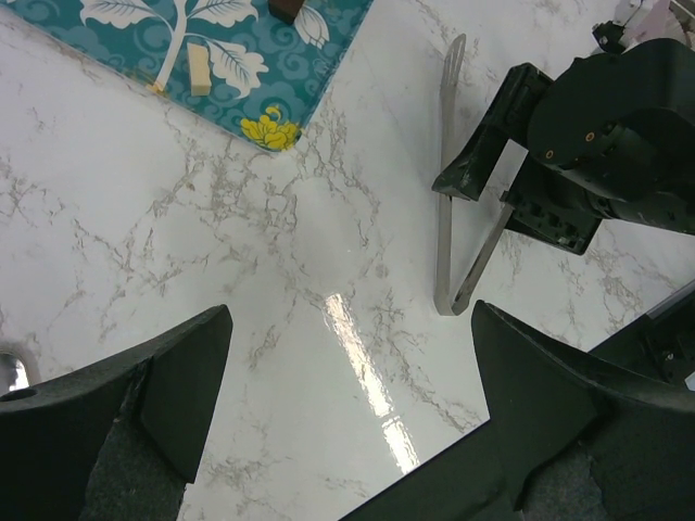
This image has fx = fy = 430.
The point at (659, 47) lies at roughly 173 millimetres from the camera.
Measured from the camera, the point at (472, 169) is 313 millimetres away.
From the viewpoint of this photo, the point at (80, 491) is 70 millimetres away.
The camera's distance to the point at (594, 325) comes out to 449 millimetres.
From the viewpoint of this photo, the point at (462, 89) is 442 millimetres away.
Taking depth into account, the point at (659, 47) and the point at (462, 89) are 285 millimetres apart.
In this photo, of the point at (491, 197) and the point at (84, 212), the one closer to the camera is the point at (84, 212).
